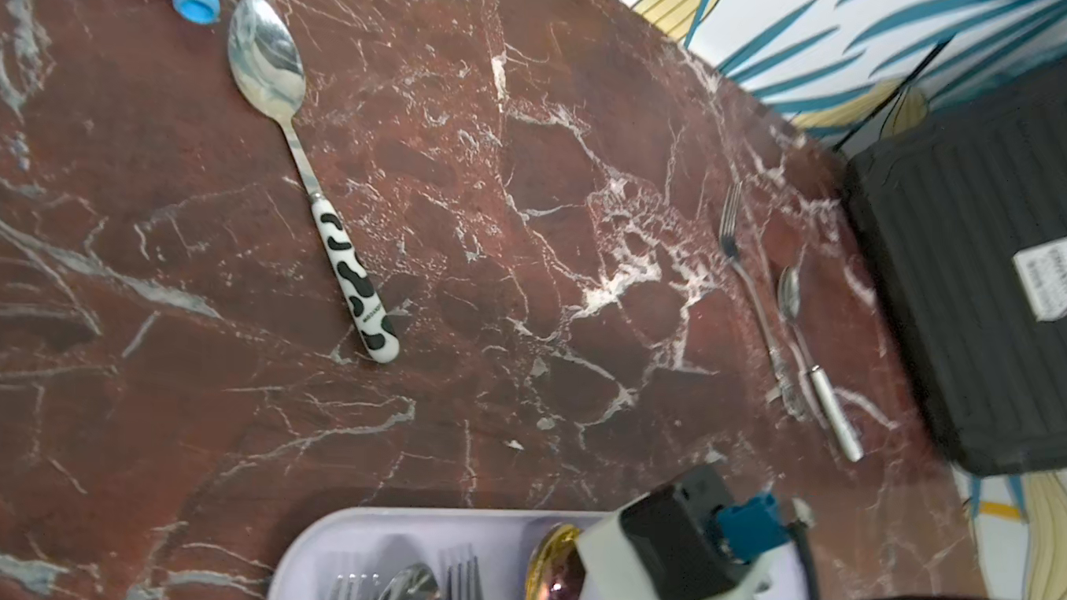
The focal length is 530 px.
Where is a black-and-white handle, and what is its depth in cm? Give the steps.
Location: (371, 317)
Opposite edges: (321, 195), (388, 362)
Apparent size = √((388 − 321)² + (362 − 195)²) = 180 px
Real size ≈ 8.6 cm
Depth = focal length × real size ÷ apparent size = 530 × 8.6 ÷ 180 = 25.3 cm
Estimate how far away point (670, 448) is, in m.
0.364
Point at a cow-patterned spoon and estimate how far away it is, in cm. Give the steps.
Location: (260, 46)
Opposite edges: (242, 0), (373, 359)
Apparent size = √((373 − 242)² + (359 − 0)²) = 382 px
Real size ≈ 17.5 cm
Depth = focal length × real size ÷ apparent size = 530 × 17.5 ÷ 382 = 24.3 cm
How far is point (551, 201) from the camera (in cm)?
37.0
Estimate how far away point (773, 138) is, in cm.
61.1
